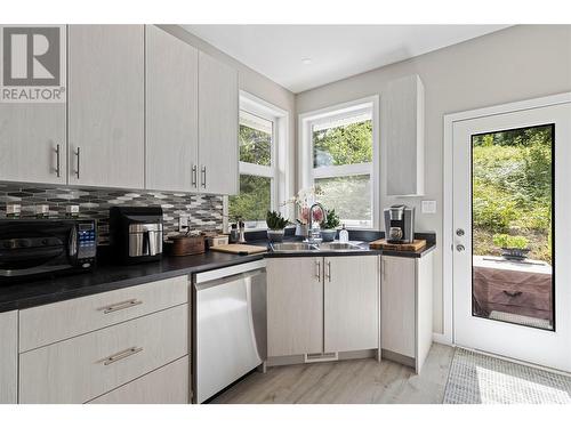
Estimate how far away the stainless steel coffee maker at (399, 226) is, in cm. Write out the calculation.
Edges: (399, 204), (399, 243)
Actual span ≈ 32.1 cm
Apparent span = 243 − 204 = 39 px
Focal length ≈ 280 px
Distance from the camera = focal length × actual span / apparent span = 280 × 32.1 / 39 = 230.5 cm
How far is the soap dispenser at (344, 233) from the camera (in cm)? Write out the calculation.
Edges: (343, 224), (344, 242)
Actual span ≈ 18.0 cm
Apparent span = √((344 − 343)² + (242 − 224)²) = 18 px
Distance from the camera = focal length × actual span / apparent span = 280 × 18.0 / 18 = 280.0 cm
